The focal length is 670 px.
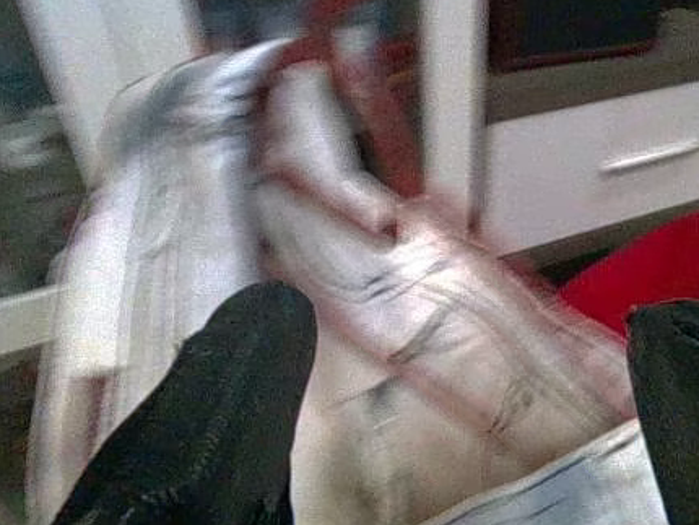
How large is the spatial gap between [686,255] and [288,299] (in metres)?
0.303

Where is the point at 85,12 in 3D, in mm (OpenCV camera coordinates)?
(-223, -213, 589)

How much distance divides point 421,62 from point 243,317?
694 millimetres

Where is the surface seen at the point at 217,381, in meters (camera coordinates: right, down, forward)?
(-0.014, 0.013, 0.073)

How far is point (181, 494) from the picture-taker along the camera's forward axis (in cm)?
6.2

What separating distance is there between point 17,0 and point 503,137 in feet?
1.709

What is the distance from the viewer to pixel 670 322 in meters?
0.081

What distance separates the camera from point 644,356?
8.9 cm

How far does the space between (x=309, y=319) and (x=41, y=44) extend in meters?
0.600

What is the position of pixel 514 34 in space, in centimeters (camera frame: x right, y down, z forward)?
(20.4, -28.1, 80.4)

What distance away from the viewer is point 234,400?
7.0 cm

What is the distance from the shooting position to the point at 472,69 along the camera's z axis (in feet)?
2.441

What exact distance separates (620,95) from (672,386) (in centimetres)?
84.9

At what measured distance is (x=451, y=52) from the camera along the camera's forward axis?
72.7 cm

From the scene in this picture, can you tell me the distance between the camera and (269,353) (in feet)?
0.262

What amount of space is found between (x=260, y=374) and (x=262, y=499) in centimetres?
1.5

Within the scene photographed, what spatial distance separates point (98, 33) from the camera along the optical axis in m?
0.602

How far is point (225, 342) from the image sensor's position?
0.080 metres
